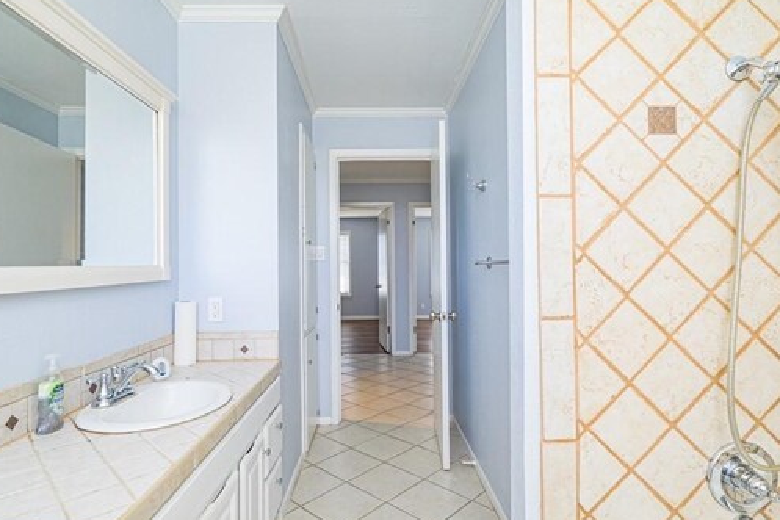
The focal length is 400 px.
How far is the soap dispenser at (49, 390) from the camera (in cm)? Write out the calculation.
Edges: (51, 354), (49, 434)
Physical span ~ 20.9 cm
Span in the image = sqrt((51 - 49)**2 + (434 - 354)**2) = 80 px
Depth = focal length * physical span / span in the image = 400 * 20.9 / 80 = 104.5 cm
